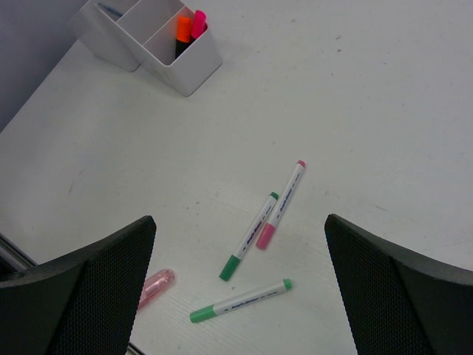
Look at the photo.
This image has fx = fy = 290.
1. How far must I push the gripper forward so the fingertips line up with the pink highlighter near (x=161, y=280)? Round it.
That'd be 5 cm.
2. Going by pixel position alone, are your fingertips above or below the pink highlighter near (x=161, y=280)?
In the picture, the fingertips are above the pink highlighter near (x=161, y=280).
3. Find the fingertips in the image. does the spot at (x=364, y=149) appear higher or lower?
The spot at (x=364, y=149) is higher in the image.
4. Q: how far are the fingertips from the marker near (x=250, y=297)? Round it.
Roughly 21 cm.
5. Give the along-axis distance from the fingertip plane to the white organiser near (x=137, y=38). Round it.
About 39 cm, forward only.
